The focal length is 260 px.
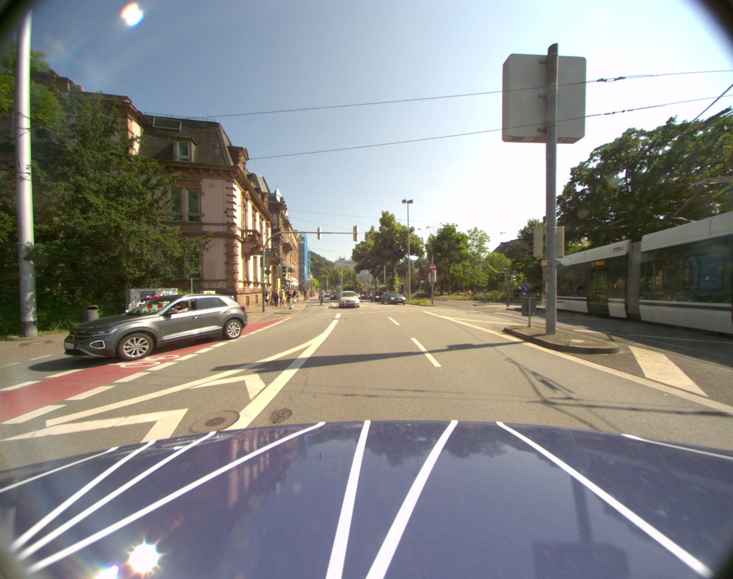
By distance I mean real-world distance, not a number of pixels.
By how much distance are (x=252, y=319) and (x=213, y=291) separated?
4723mm

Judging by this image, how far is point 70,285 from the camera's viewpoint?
10845 millimetres

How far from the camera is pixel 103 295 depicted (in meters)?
13.4

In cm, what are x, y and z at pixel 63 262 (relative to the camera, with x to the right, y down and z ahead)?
(-1174, -116, 994)

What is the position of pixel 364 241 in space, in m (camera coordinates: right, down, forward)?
(-0.71, -9.67, 48.53)

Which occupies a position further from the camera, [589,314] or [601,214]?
[601,214]

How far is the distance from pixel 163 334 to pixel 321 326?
6103 millimetres

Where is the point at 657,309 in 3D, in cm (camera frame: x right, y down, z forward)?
(1069, 65, 952)

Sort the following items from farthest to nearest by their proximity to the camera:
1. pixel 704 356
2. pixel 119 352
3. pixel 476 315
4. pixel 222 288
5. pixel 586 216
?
pixel 586 216 → pixel 222 288 → pixel 476 315 → pixel 704 356 → pixel 119 352

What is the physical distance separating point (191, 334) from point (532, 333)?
1177cm

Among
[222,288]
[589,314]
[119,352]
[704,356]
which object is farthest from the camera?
[222,288]

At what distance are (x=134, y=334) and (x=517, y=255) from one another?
65.2 m

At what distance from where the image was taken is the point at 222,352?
7335 millimetres

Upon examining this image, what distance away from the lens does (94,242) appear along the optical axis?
1021 cm

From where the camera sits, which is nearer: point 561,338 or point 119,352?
point 119,352

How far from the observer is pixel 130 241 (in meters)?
10.5

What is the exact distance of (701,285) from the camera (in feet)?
32.6

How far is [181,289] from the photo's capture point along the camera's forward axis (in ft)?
57.4

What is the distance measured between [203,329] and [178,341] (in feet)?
2.42

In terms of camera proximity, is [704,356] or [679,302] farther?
[679,302]

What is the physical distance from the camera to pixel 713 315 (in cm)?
754

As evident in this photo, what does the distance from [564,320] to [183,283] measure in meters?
23.7

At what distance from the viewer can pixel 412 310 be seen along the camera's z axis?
22863 millimetres
